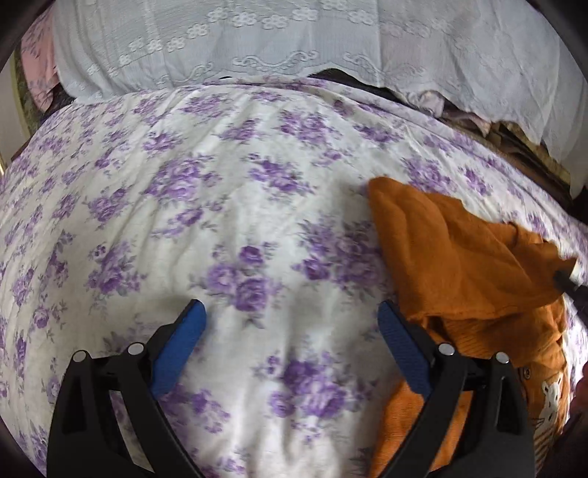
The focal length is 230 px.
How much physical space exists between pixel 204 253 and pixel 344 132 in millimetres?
218

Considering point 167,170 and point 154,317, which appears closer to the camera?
point 154,317

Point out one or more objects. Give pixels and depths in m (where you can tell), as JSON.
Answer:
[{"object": "white lace-trimmed cover", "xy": [257, 37]}, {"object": "floral bedsheet", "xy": [221, 184], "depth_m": 0.173}, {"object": "orange knit garment", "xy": [452, 250], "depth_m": 0.144}]

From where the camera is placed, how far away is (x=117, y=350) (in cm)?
8.8

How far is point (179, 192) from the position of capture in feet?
0.544

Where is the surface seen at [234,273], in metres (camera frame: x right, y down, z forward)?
(-0.034, 0.019, 0.130)

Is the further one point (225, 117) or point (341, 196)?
point (225, 117)

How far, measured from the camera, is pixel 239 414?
87 millimetres

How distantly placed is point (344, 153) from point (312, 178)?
0.204 ft

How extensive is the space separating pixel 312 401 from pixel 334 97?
367 mm

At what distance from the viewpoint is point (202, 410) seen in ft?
0.269

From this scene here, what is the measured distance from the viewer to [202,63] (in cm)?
35.1

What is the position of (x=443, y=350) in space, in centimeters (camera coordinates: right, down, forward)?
(5.8, 4.2, 6.5)

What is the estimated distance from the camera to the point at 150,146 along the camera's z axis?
0.207 meters

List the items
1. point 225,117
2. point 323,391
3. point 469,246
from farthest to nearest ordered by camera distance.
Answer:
point 225,117
point 469,246
point 323,391

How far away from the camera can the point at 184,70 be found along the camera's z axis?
1.182 ft

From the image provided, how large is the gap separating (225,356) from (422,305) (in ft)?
0.373

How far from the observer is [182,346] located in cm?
8.2
